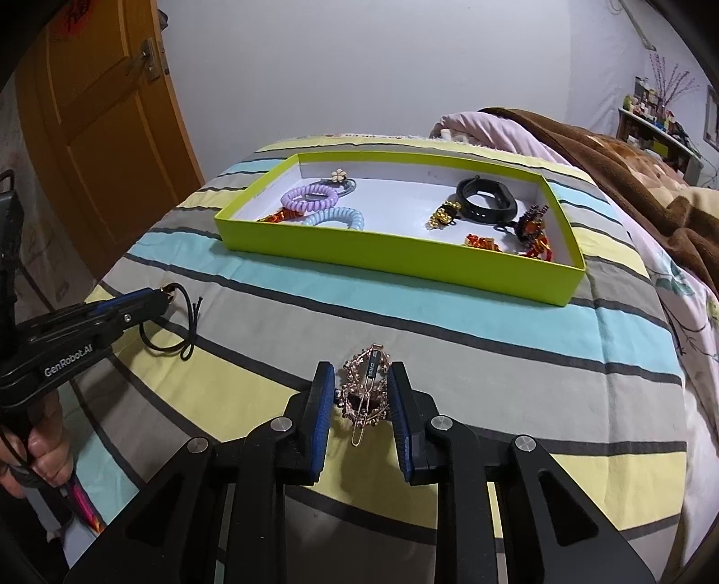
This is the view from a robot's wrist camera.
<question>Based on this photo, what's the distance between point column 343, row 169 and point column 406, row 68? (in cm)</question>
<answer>about 111.6 cm</answer>
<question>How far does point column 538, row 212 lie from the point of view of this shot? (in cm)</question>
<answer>about 17.0 cm</answer>
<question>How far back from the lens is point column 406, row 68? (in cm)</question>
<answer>about 94.5 cm</answer>
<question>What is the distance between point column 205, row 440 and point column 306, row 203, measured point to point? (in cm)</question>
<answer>about 21.1 cm</answer>
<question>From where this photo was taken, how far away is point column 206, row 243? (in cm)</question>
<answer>about 24.4 cm</answer>
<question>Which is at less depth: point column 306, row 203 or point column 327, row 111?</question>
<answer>point column 306, row 203</answer>
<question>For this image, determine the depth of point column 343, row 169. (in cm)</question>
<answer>about 29.5 cm</answer>
